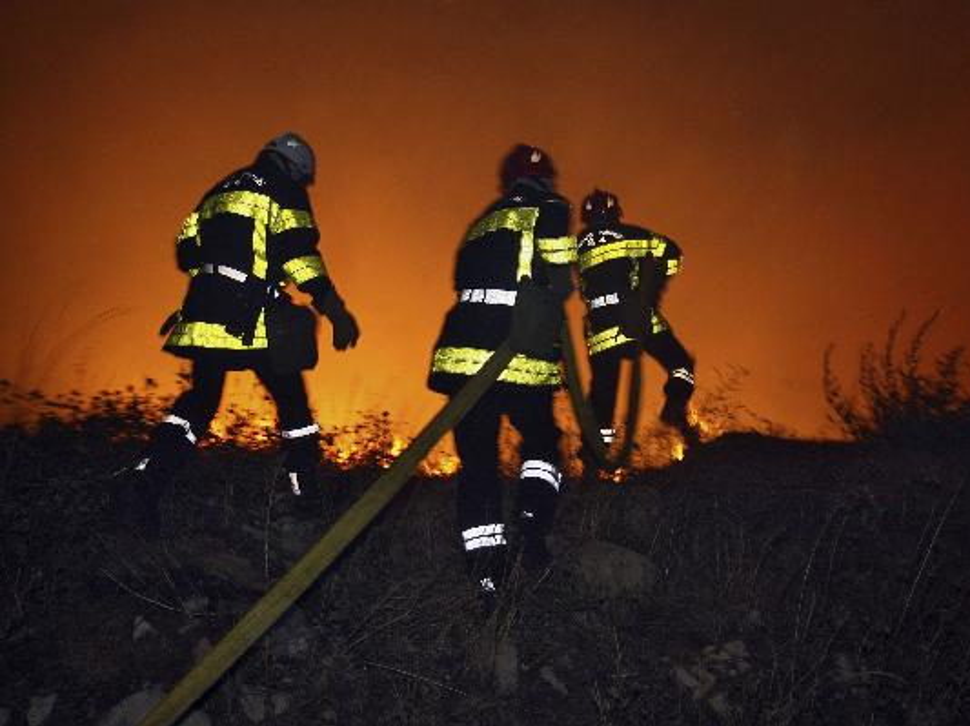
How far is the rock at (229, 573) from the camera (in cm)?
296.5
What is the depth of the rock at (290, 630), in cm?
252.7
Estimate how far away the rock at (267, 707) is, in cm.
224.6
